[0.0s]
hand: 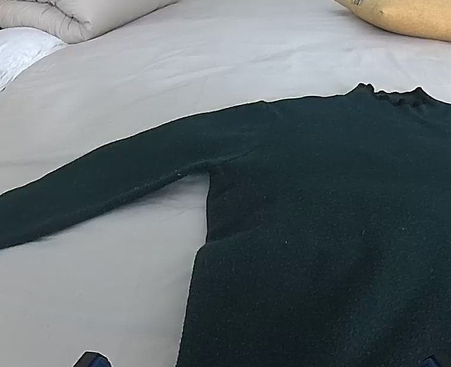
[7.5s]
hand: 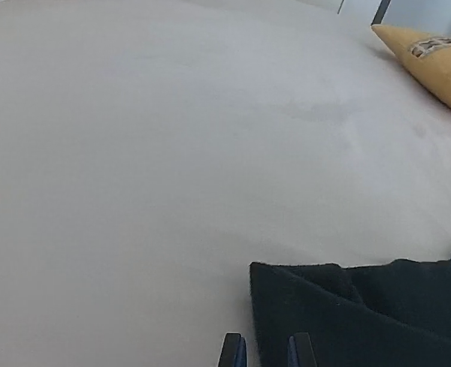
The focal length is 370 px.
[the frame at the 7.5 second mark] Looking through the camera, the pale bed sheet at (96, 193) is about 29.0 centimetres away.
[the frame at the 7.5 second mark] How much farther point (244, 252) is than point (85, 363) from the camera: 9.0 centimetres.
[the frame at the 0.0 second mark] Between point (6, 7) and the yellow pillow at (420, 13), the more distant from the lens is point (6, 7).
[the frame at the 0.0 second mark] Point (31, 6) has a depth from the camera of 105.4 centimetres.
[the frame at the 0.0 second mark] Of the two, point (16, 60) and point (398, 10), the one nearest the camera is point (398, 10).
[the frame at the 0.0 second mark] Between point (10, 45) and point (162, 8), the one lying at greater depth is point (162, 8).
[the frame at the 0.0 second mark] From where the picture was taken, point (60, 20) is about 105.8 centimetres away.
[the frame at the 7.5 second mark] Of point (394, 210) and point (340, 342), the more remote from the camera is point (394, 210).
